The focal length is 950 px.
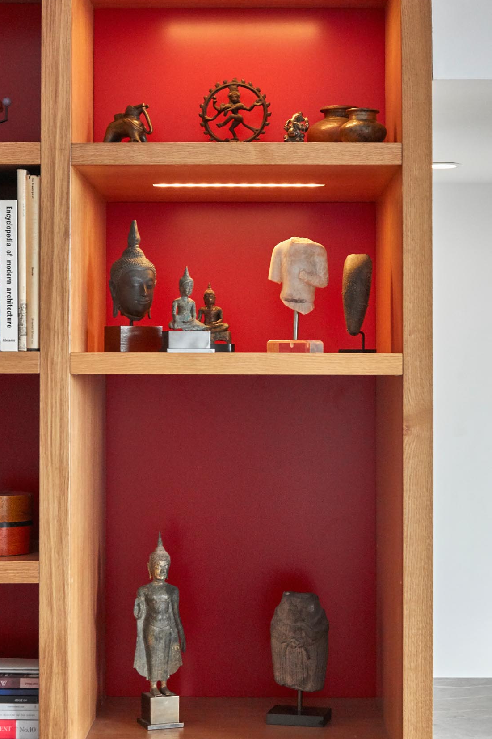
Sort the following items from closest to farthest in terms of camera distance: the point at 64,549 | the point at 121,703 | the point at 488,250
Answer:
1. the point at 64,549
2. the point at 121,703
3. the point at 488,250

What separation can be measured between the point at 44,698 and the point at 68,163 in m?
1.05

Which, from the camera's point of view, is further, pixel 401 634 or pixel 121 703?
pixel 121 703

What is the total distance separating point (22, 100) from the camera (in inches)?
86.9

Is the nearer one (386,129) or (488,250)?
(386,129)

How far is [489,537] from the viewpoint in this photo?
2.64 m

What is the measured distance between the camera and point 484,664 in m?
2.62

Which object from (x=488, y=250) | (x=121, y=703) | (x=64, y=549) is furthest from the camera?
(x=488, y=250)

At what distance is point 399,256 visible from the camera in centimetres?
191

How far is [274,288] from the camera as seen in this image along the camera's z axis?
7.43 feet

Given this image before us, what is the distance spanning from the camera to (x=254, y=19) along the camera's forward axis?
2.22m

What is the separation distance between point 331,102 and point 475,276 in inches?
28.5

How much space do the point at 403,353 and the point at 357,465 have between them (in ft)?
1.52

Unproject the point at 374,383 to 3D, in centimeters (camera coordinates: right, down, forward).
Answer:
(31, 3, 228)

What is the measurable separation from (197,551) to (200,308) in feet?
1.89

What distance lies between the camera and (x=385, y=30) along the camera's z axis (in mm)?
2179

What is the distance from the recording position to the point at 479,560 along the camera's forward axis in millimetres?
2644

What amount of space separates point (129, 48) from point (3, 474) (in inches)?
40.9

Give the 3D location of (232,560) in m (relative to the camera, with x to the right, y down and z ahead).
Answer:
(-0.03, 0.45, 2.27)

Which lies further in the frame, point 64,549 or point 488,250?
point 488,250

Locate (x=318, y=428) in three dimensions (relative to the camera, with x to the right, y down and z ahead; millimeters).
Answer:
(173, 139, 2273)

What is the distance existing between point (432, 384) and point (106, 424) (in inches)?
31.0

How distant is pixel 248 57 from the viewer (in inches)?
87.5
